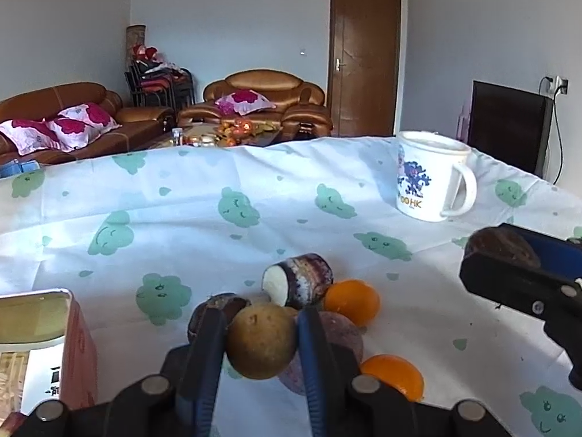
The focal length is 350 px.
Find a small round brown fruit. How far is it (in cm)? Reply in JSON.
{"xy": [262, 330], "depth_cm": 11.2}
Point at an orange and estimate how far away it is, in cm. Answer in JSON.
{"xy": [390, 369], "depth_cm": 16.5}
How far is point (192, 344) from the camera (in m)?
0.097
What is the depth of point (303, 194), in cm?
44.2
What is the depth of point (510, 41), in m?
1.556
